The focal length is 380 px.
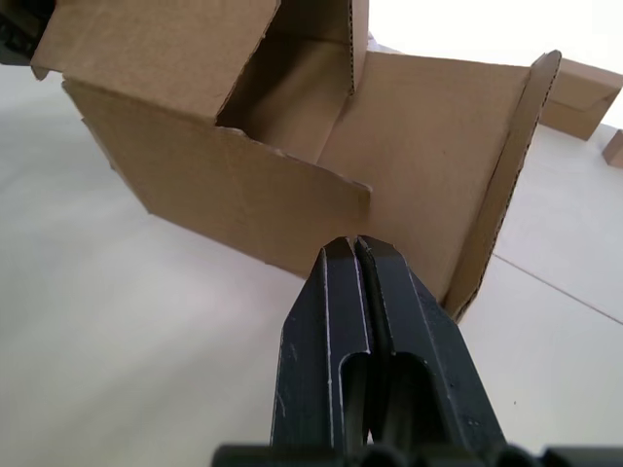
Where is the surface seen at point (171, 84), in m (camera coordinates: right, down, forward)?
(-0.037, -0.039, 0.100)

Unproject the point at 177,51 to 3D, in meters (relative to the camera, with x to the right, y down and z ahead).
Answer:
(-0.036, -0.049, 0.103)

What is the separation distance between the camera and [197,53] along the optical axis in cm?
10.2

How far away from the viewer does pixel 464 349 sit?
6.3cm

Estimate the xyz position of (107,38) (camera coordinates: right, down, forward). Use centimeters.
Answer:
(-5.7, -5.4, 10.5)

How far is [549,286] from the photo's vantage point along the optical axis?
27.2 cm

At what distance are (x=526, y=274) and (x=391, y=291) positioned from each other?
0.834 ft

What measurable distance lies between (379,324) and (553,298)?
0.256m

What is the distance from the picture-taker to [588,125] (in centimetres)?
46.3

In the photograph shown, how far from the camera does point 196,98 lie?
9.8cm

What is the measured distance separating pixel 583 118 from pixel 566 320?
33.3 cm

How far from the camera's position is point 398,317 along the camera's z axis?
64mm

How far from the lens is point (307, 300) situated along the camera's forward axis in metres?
0.070

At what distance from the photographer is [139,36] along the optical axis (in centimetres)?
10.5

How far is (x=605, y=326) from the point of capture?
0.250 metres
